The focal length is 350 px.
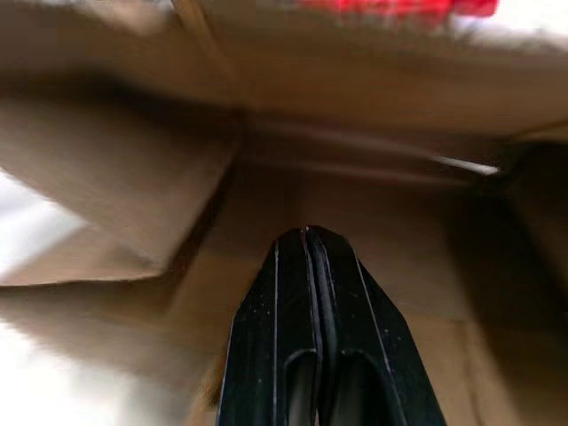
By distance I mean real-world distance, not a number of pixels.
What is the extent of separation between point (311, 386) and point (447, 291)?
0.070 m

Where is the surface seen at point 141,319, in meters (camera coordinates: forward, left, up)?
(0.093, 0.037, -0.028)

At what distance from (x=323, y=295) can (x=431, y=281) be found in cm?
6.1

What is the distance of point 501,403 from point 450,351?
0.016 metres

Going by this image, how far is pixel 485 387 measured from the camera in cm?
9.2

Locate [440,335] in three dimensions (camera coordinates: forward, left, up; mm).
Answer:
(99, -46, -35)

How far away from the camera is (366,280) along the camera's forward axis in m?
0.069

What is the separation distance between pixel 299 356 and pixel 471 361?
6.7cm

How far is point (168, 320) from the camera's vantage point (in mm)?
93

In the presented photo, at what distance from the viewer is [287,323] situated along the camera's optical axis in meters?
0.060

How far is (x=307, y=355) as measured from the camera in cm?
5.6

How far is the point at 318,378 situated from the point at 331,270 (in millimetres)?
20

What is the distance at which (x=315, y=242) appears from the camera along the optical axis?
7.7cm

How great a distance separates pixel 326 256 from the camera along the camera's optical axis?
0.073 metres

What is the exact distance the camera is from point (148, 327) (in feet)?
0.300

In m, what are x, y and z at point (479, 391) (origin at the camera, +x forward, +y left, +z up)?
(0.091, -0.052, -0.047)

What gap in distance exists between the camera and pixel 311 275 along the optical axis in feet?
0.224
